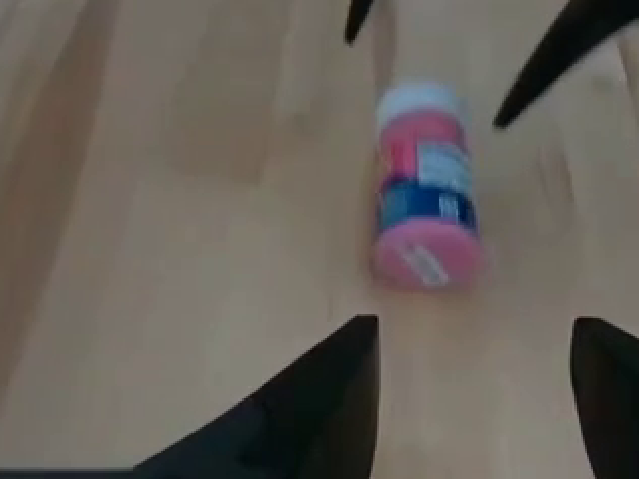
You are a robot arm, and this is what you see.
**Given the point at 613,333 and the point at 95,35, return the one closer to the camera.**
the point at 613,333

**From this vantage point, how far off is the point at 410,133? I need it in centimeters.**
approximately 24.8 centimeters

**Is the point at 492,83 at a shallower depth than the point at 619,270?**
nope

**How far off is the point at 293,375 from the point at 410,133? I need it in centimeters.**
approximately 17.9 centimeters

